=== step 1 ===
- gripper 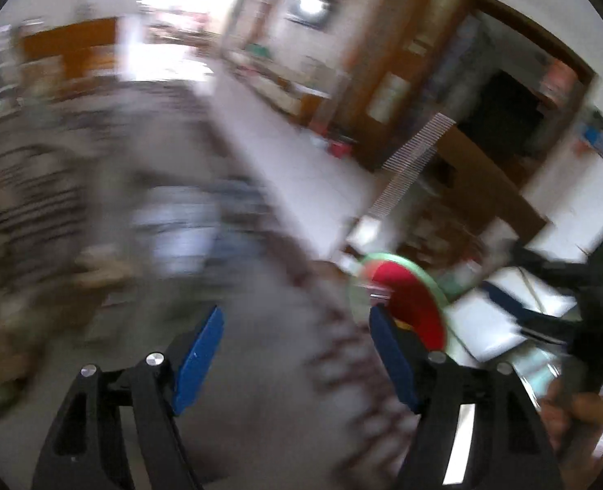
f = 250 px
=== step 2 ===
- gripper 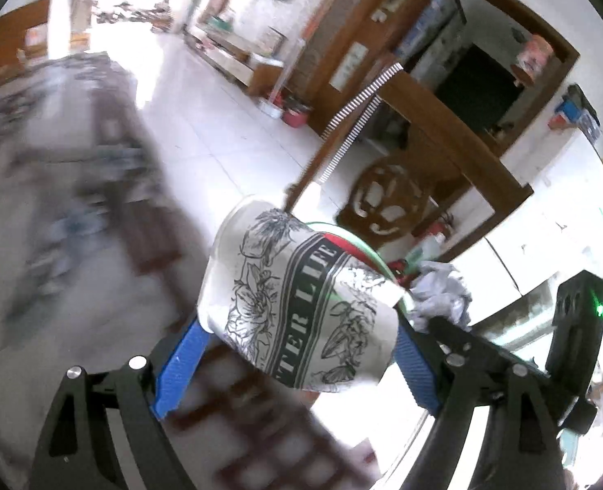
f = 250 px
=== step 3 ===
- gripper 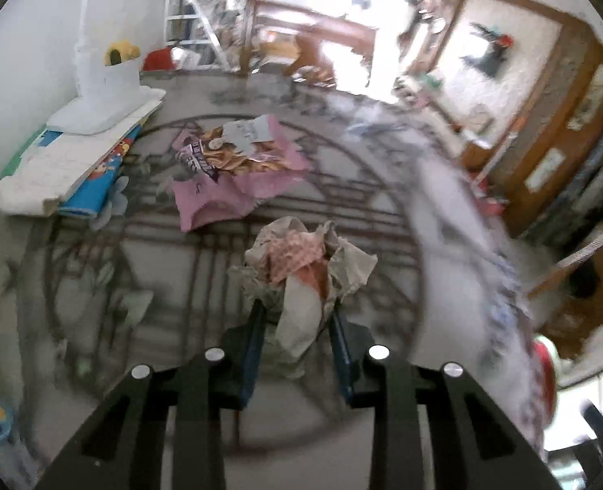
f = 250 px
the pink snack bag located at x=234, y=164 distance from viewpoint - 0.20 m
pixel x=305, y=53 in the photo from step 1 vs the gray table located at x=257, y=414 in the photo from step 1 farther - Pixel x=305, y=53 in the photo from step 1
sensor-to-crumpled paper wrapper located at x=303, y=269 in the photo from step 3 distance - 0.11 m
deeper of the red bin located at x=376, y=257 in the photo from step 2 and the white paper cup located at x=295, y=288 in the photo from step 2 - The red bin
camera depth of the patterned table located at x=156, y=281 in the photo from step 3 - 0.19 m
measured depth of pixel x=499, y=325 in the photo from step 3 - 0.24 m
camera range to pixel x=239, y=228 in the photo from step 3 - 0.24 m
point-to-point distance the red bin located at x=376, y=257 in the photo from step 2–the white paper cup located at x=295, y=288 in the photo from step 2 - 0.35 m
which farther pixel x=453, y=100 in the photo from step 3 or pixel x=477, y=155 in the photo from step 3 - Pixel x=453, y=100 in the photo from step 3
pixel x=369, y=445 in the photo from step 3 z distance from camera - 0.15 m
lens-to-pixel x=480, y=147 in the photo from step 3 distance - 1.89 m
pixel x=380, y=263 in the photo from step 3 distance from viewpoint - 0.25 m
